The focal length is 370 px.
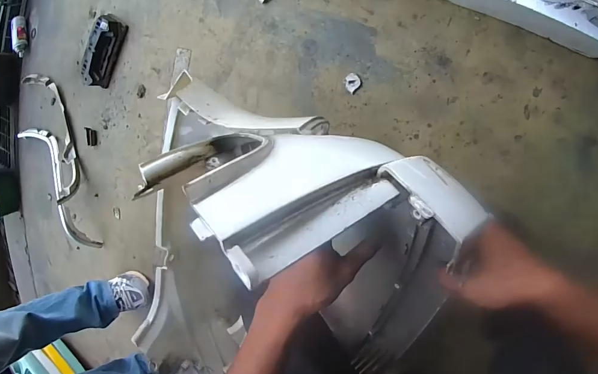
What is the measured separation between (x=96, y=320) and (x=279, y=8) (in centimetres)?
87.3

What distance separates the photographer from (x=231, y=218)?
148mm

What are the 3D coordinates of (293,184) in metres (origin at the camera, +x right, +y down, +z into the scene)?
(-0.003, -0.001, 0.166)

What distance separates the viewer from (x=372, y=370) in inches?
24.37

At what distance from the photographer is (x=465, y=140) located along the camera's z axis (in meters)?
0.557

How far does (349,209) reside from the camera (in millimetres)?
171

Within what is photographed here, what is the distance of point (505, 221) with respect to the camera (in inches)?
22.20

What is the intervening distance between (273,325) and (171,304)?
0.500 meters

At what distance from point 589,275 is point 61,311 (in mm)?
1167

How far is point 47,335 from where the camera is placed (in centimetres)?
69.5

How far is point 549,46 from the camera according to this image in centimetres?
46.2

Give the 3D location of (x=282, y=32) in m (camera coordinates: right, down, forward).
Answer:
(-0.037, -0.279, 0.633)

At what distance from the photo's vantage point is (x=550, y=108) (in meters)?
0.490

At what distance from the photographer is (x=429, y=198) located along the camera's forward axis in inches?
6.74

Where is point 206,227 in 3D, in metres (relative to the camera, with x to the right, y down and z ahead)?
(-0.037, 0.016, 0.146)

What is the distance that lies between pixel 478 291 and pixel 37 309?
0.935 metres

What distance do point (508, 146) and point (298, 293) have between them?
0.426 m
